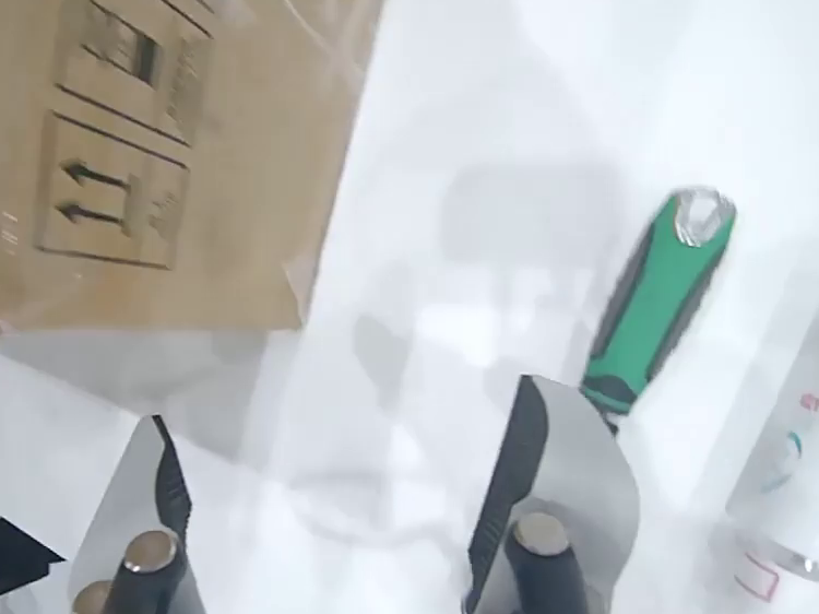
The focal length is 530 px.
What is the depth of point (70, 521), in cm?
37.4
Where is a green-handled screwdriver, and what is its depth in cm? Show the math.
Location: (664, 282)
Endpoints: (617, 284), (688, 322)
Size in the image = sqrt((688 - 617)**2 + (322 - 284)**2) = 81 px
Physical size ~ 2.8 cm
Distance from the camera = focal length * physical size / size in the image = 530 * 2.8 / 81 = 18.3 cm
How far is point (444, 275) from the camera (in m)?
0.246
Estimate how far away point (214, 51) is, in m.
0.160
